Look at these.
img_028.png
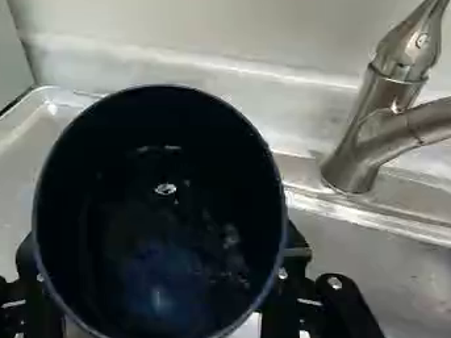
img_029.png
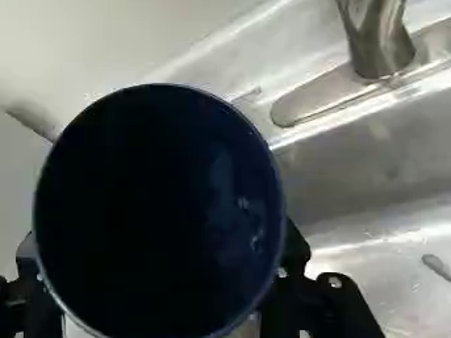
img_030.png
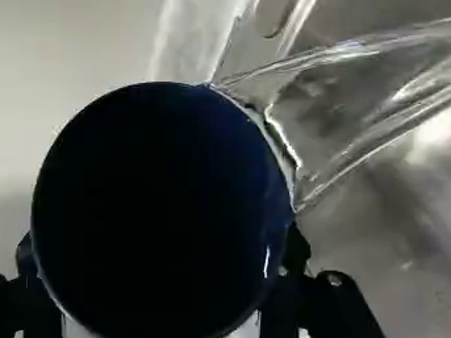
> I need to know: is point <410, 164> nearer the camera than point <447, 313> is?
no
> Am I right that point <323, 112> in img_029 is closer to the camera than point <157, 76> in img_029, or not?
yes
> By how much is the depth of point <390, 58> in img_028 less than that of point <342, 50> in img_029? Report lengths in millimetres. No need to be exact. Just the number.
124
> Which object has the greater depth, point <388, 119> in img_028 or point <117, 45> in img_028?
point <117, 45> in img_028
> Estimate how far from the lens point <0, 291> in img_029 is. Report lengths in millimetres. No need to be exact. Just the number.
109
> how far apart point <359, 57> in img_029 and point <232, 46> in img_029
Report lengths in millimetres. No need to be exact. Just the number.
157
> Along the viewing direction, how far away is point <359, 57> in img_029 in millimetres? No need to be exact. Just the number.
346
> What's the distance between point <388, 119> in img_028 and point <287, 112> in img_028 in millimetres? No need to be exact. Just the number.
168
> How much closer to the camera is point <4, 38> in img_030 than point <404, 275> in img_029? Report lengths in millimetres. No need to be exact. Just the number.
129
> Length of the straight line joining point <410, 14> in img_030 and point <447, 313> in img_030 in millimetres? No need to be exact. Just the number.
300
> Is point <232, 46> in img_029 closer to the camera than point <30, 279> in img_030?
no
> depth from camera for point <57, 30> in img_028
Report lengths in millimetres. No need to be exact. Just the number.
457
